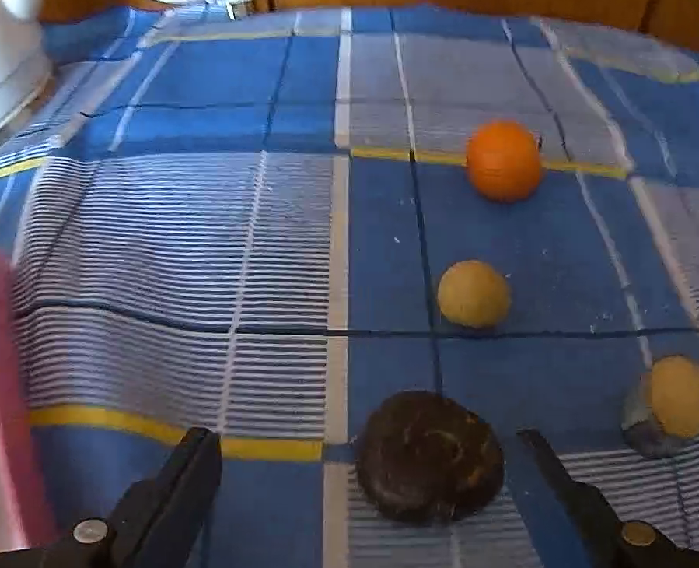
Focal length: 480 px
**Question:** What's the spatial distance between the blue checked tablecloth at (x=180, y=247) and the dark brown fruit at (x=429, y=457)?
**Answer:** 14.2 centimetres

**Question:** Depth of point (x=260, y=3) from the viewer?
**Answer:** 38.8 centimetres

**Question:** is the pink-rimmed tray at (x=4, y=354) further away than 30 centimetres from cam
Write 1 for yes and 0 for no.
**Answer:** 0

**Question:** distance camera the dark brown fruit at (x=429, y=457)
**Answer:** 13.0 centimetres

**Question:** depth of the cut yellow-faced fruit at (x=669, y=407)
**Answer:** 13.7 centimetres

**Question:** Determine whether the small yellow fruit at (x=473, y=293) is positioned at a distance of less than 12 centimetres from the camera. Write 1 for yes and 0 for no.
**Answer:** 0

